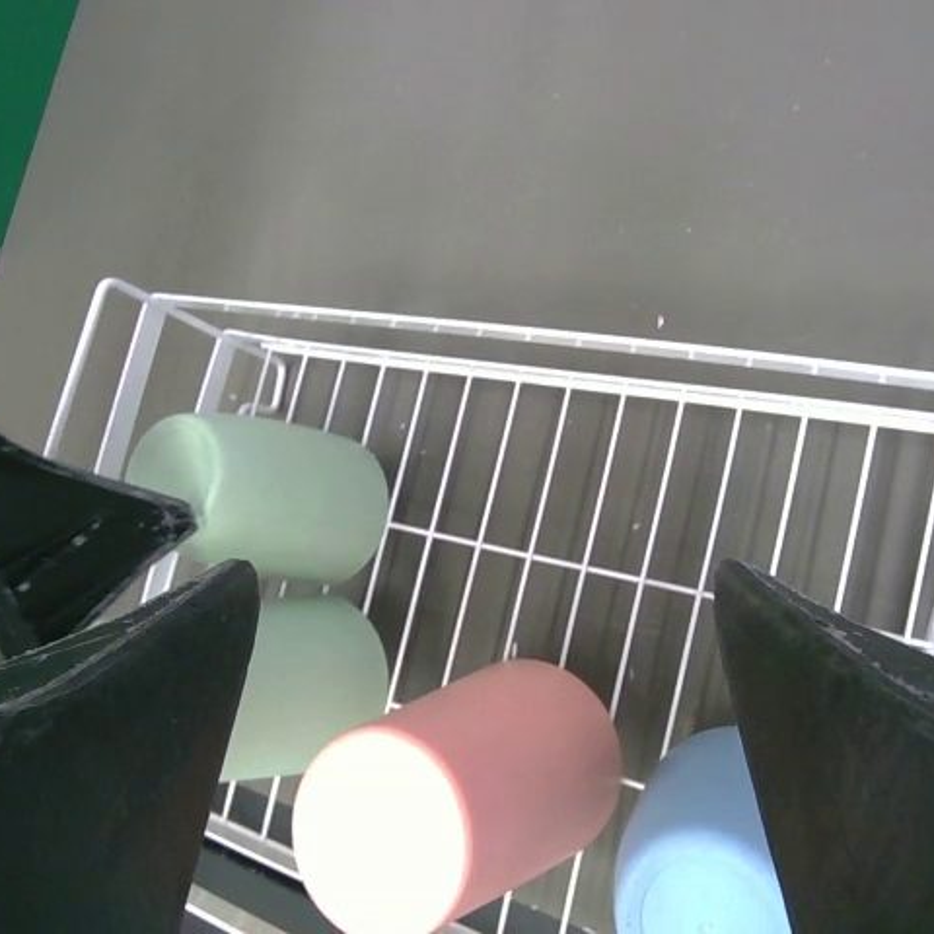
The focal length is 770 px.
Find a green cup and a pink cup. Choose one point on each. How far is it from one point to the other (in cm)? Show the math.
Green cup: pixel (285, 497), depth: about 32.4 cm
Pink cup: pixel (458, 796), depth: about 21.4 cm
Gap in the image plane: about 11.4 cm
Depth gap = 32.4 - 21.4 = 11.0 cm
Total distance = sqrt(gap in the image plane^2 + depth gap^2) = sqrt(11.4^2 + 11.0^2) = 15.8 cm
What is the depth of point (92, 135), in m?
0.598
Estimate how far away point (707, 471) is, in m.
0.374
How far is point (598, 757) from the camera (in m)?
0.303
